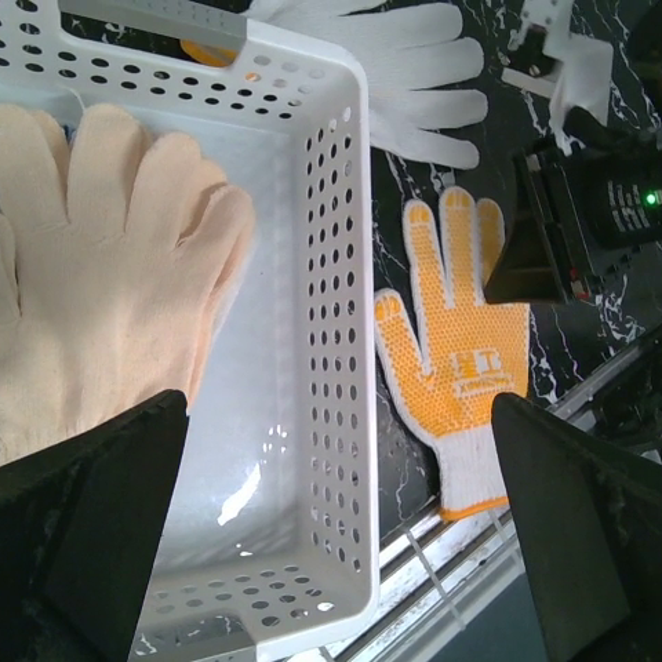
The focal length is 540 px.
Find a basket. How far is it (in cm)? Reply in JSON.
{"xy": [271, 548], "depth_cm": 33.0}
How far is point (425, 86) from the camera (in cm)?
40.0
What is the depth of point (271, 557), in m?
0.325
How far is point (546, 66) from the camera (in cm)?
46.0
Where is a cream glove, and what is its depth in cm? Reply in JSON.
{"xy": [80, 295], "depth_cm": 26.1}
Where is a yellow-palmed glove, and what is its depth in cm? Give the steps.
Pixel: (469, 355)
Edge pixels: (415, 201), (504, 504)
Size in the image = sqrt((504 - 415)^2 + (504 - 201)^2) = 316 px
Real size: about 22.9 cm
Depth = focal length * real size / size in the image = 540 * 22.9 / 316 = 39.1 cm
